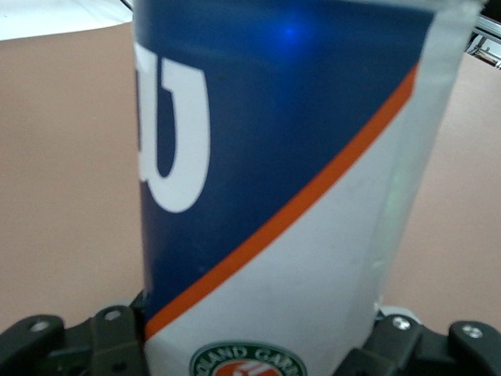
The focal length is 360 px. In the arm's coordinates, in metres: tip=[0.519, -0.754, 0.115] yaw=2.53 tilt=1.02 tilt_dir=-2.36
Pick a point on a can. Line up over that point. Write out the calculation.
Can: pixel (278, 163)
Spot straight below the gripper: below the image
Gap right in the image ≈ -0.020 m
Gap up in the image ≈ -0.041 m (measured in the arm's xy plane; from this camera angle, the point appears above the landing spot)
Image right, in the arm's axes = (cos(yaw), sin(yaw)) = (cos(2.53), sin(2.53)) = (-0.819, 0.574)
Image up, in the arm's axes = (-sin(yaw), cos(yaw)) = (-0.574, -0.819)
Move = gap right × image right + gap up × image up = -0.020 × (-0.819, 0.574) + (-0.041) × (-0.574, -0.819) = (0.040, 0.022) m
Target = tip + move = (0.519, -0.754) + (0.040, 0.022) = (0.559, -0.732) m
Length of the move = √(0.040² + 0.022²) = 0.046 m
Already lined up (within 0.02 m)? 0.046 ≥ 0.02, so no
